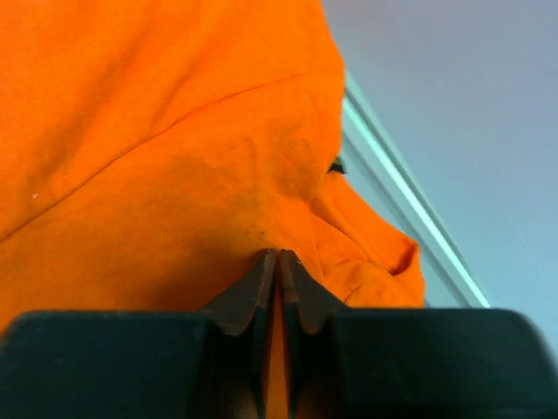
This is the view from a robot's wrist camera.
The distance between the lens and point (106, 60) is 0.119 metres.
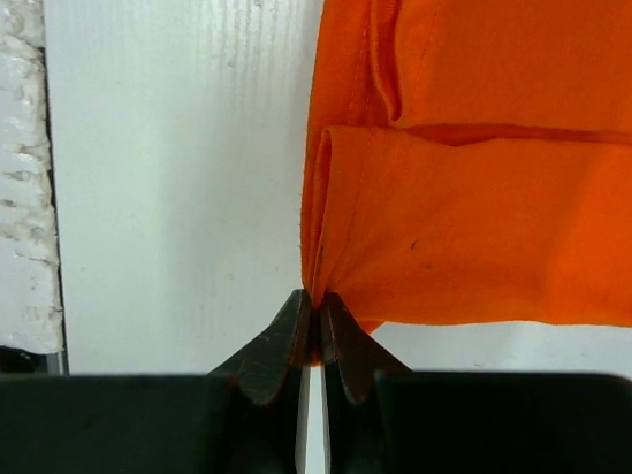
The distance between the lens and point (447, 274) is 0.181 metres.
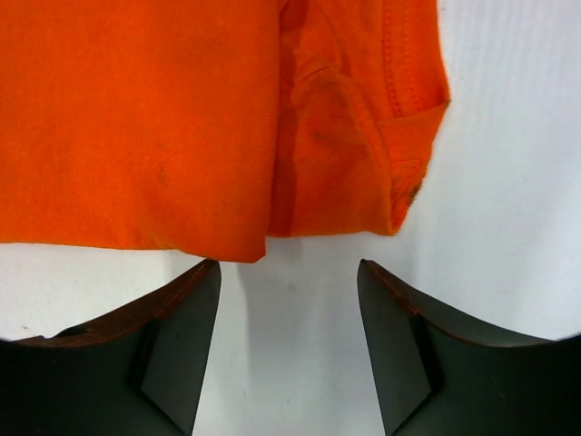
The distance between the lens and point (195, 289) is 0.113 metres.
